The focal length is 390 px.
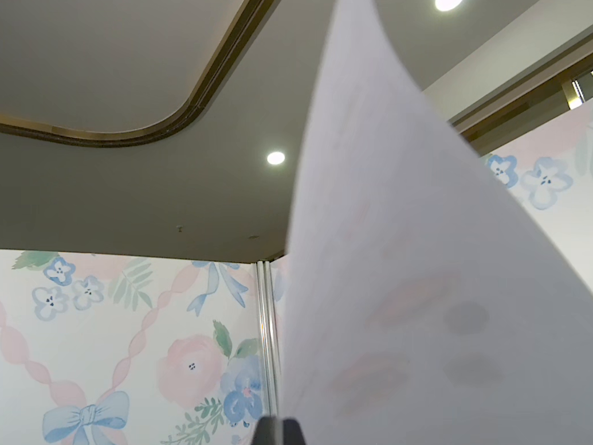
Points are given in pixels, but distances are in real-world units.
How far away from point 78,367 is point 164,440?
220 millimetres

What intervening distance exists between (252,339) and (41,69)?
5.609ft

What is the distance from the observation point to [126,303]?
32.44 inches

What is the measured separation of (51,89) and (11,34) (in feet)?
1.07

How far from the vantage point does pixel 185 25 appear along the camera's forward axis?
5.960 ft

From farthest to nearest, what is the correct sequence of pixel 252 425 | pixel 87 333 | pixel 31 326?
pixel 252 425
pixel 87 333
pixel 31 326

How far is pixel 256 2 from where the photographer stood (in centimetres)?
176.5

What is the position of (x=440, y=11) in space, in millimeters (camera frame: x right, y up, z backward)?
(757, 1038, -2023)

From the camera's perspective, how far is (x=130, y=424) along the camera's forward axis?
2.488 ft

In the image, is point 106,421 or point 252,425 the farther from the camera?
point 252,425

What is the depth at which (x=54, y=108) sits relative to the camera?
2057mm

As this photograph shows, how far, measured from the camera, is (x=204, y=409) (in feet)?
2.78

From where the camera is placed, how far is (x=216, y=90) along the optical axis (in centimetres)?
217.7

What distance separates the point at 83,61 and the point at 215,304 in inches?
60.58

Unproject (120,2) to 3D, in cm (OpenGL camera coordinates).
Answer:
(-75.9, 88.6, -163.5)

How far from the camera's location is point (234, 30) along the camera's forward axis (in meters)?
1.88

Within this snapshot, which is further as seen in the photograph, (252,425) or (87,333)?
(252,425)

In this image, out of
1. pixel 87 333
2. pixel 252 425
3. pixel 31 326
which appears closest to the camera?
pixel 31 326

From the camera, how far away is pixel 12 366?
2.230ft

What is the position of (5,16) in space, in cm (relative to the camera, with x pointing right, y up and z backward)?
(-121.1, 79.8, -157.0)

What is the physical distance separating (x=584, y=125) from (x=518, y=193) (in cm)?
10.9

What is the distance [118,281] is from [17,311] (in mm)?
182
